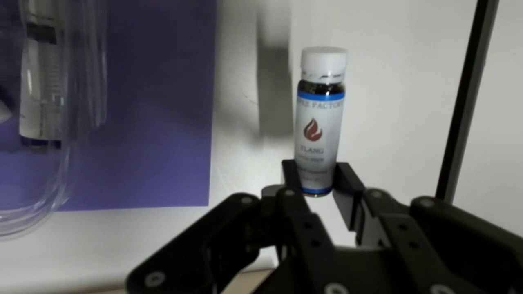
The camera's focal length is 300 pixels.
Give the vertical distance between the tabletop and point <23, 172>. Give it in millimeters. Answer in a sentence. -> Point <23, 172> is 0 mm above the tabletop.
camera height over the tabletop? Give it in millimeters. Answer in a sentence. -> The lens's height over the tabletop is 203 mm.
